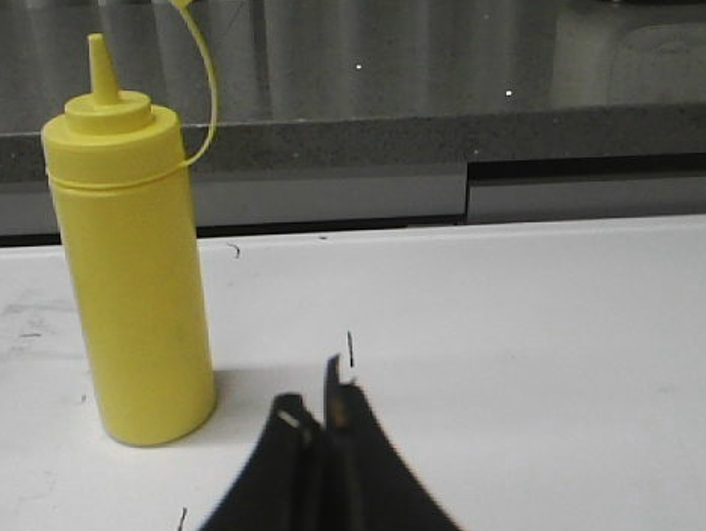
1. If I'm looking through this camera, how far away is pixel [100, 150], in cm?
31 centimeters.
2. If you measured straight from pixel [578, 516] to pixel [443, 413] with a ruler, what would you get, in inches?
3 inches.
